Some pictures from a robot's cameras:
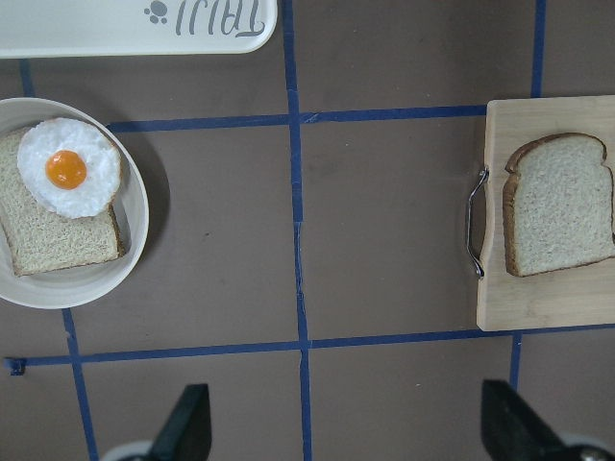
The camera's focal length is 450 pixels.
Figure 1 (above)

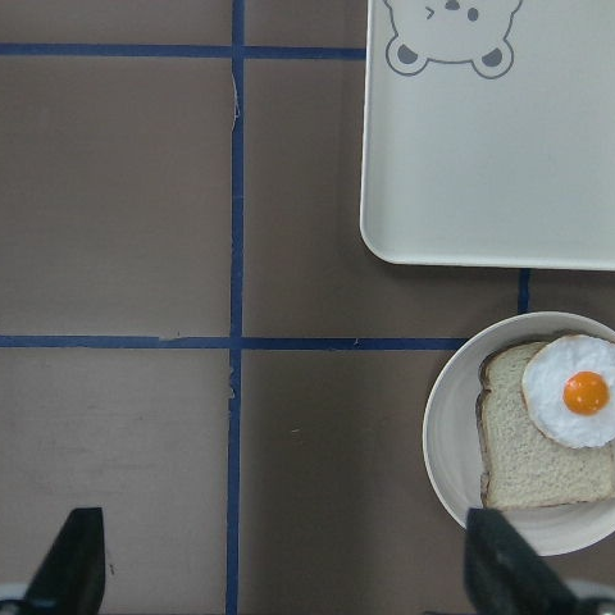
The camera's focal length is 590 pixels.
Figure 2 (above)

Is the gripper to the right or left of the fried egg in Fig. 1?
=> Right.
